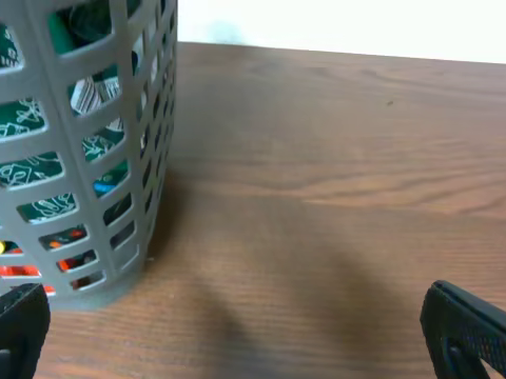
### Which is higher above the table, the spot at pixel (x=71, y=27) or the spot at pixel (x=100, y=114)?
the spot at pixel (x=71, y=27)

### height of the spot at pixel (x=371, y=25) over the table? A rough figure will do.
~44 mm

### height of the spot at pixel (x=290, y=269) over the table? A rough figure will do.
~0 mm

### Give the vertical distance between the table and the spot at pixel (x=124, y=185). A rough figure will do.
~110 mm

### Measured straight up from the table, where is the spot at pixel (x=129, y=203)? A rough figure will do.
~87 mm

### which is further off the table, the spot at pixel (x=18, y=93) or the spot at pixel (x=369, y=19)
the spot at pixel (x=18, y=93)

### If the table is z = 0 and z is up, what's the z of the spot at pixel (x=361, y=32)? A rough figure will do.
~31 mm

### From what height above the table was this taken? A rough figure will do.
~229 mm

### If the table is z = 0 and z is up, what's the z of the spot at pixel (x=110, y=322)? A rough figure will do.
~0 mm

